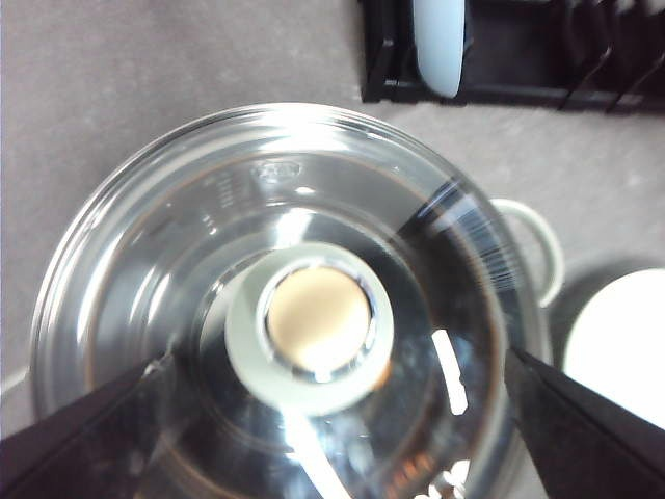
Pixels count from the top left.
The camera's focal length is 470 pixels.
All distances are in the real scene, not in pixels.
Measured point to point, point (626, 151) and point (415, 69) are 23.0 centimeters apart.
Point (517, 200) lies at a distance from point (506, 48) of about 15.5 centimeters.
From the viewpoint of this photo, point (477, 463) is 23.5 centimeters away.
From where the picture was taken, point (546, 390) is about 10.3 centimeters away.
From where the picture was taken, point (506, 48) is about 46.1 centimeters away.
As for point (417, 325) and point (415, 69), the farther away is point (415, 69).
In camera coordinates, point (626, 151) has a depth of 45.8 centimeters.
